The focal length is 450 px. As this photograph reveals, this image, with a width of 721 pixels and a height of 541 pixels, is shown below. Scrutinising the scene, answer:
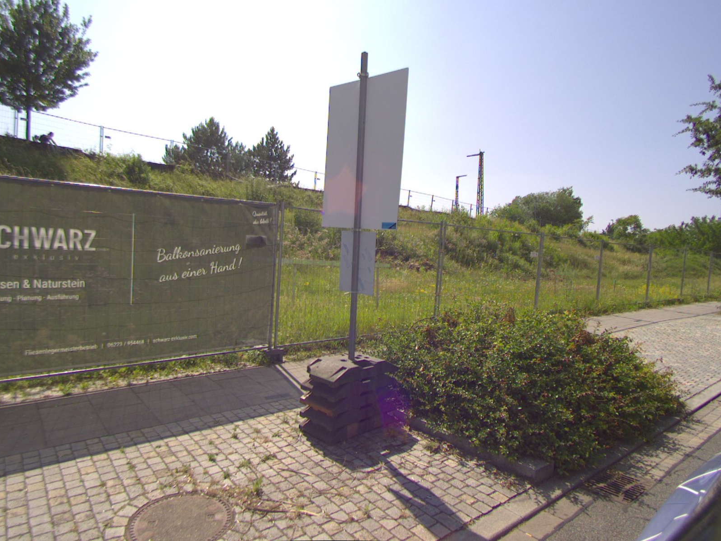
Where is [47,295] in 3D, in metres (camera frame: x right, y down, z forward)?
(-2.88, 0.23, 3.95)

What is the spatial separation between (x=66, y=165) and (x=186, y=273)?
18215 millimetres

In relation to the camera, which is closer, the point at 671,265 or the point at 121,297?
the point at 121,297

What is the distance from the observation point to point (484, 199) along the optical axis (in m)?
68.5

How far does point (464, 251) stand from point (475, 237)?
2.93 meters

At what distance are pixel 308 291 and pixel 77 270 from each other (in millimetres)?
6947

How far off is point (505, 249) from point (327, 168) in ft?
88.6

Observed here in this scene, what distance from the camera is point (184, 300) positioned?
15.9 feet

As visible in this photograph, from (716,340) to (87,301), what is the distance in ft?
35.1

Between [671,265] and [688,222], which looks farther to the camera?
[688,222]

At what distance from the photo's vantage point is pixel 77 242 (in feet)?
13.5

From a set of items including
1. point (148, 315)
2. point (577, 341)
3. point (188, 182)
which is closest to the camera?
point (148, 315)

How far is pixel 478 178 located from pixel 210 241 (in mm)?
67701

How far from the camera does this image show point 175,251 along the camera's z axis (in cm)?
471

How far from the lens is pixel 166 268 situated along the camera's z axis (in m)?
4.68

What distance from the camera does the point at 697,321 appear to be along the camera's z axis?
1175cm

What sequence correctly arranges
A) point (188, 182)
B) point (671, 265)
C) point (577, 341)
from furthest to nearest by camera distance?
point (671, 265) → point (188, 182) → point (577, 341)

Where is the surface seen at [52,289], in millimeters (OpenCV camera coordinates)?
(-2839, 166, 3956)

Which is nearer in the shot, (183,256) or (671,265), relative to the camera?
(183,256)

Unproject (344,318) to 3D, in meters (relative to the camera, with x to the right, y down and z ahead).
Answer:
(-0.27, 0.76, 7.30)

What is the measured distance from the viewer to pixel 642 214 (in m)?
79.8

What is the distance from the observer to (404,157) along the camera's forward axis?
3.43 metres

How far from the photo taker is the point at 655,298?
15.7m
